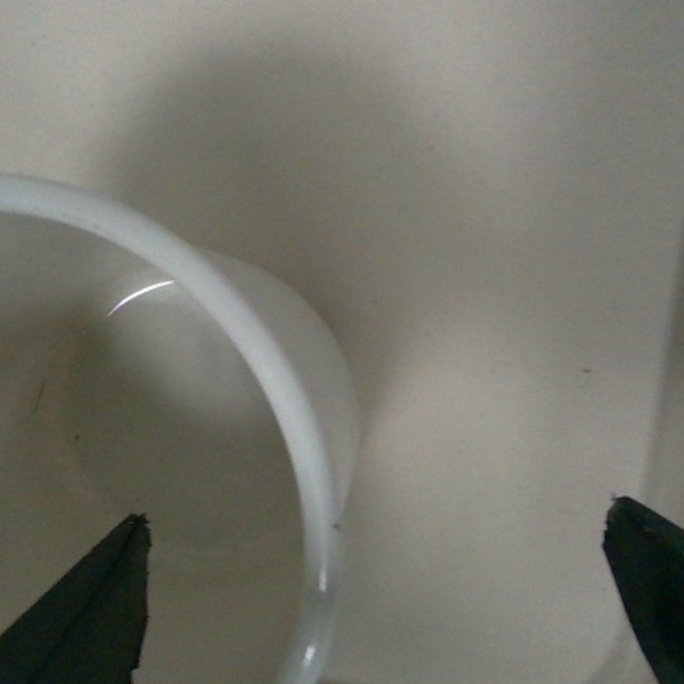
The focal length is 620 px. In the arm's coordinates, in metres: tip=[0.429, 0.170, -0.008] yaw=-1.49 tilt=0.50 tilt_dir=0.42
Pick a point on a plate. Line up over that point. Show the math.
Plate: pixel (502, 310)
Where the gripper would land: (348, 518)
Offset right in the picture ≈ 0.032 m
Offset up in the picture ≈ 0.037 m
Picture right, in the arm's axes = (cos(yaw), sin(yaw)) = (cos(-1.49), sin(-1.49)) = (0.081, -0.997)
Picture up, in the arm's axes = (-sin(yaw), cos(yaw)) = (0.997, 0.081)
Move = offset right × picture right + offset up × picture up = 0.032 × (0.081, -0.997) + 0.037 × (0.997, 0.081) = (0.039, -0.029) m
New position = tip + move = (0.429, 0.170) + (0.039, -0.029) = (0.468, 0.141) m
Distance to move = √(0.039² + (-0.029)²) = 0.049 m
Lined up already (within 0.02 m)? 0.049 ≥ 0.02, so no
